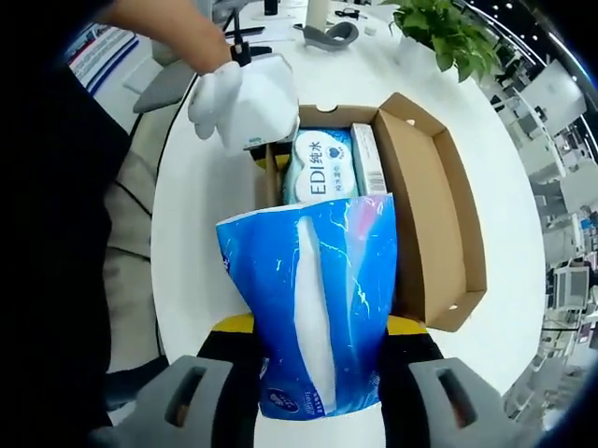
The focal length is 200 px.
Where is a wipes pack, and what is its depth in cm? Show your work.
Position in the image: (321, 167)
Edges: (289, 167), (353, 164)
Size in the image = √((353 - 289)² + (167 - 164)²) = 64 px
True size ≈ 8.0 cm
Depth = focal length × true size / size in the image = 200 × 8.0 / 64 = 25.0 cm
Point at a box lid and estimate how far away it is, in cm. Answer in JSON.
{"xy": [454, 233], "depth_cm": 25.8}
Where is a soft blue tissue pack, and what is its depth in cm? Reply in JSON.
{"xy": [314, 299], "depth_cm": 7.5}
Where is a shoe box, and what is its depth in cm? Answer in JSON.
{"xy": [420, 187], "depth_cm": 22.6}
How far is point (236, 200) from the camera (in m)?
0.27
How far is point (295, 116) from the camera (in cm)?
15.1
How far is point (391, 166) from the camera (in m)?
0.23
